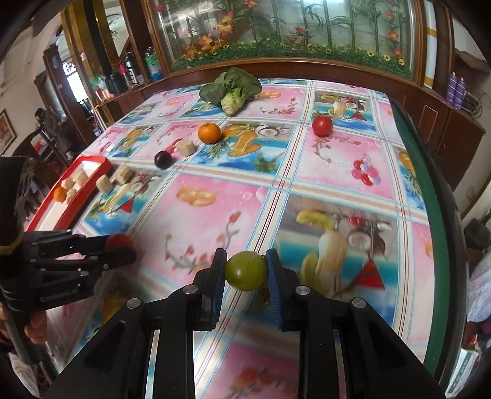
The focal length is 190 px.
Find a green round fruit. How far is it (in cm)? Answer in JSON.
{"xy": [246, 270], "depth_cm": 9.5}
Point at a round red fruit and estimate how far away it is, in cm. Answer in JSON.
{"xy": [322, 123], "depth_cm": 23.1}
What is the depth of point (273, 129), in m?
0.273
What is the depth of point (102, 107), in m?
1.448
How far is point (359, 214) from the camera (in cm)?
15.9
